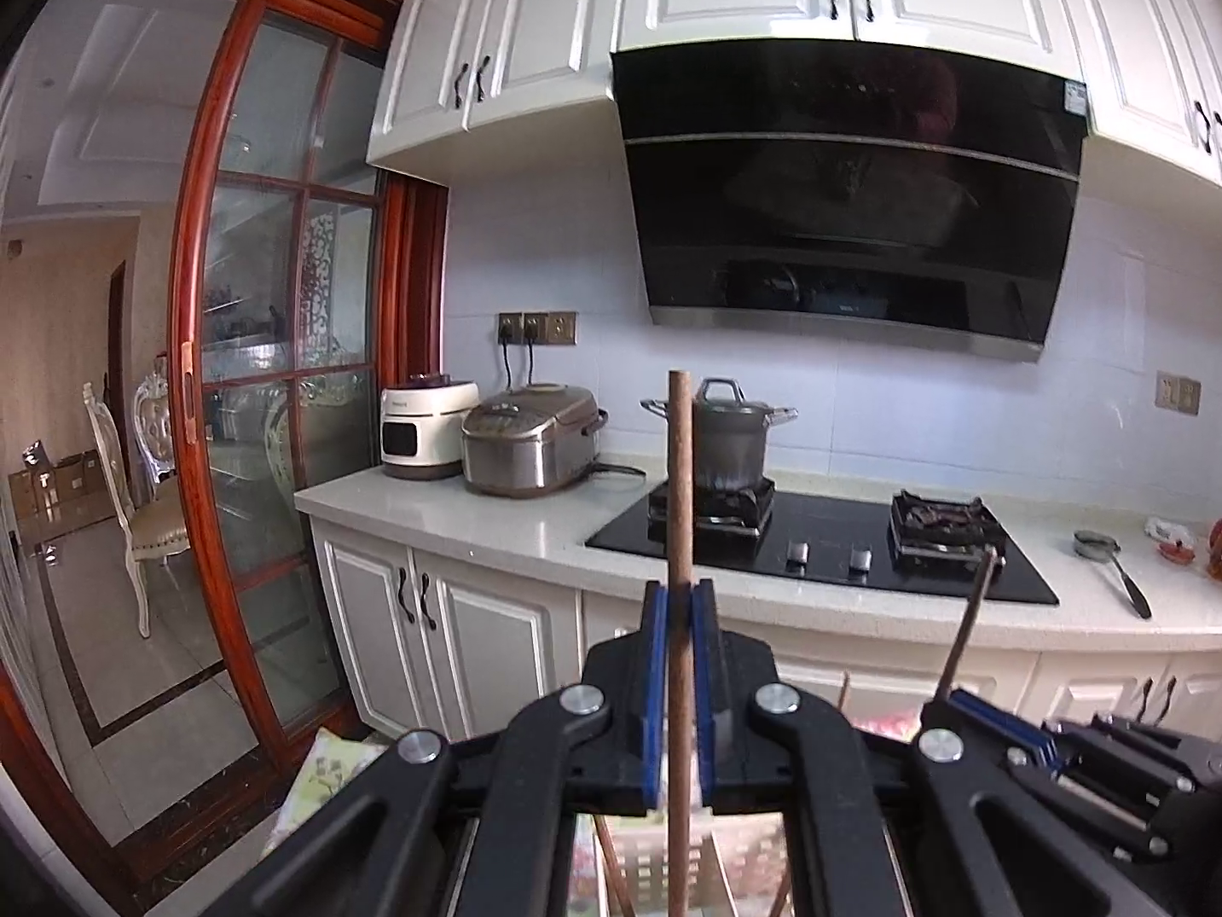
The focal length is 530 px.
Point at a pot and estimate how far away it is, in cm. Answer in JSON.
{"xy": [726, 428], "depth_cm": 92.1}
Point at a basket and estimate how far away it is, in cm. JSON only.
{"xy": [736, 860], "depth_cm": 29.3}
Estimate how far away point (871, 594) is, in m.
0.726
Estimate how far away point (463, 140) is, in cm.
99.8
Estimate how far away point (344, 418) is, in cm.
133.1
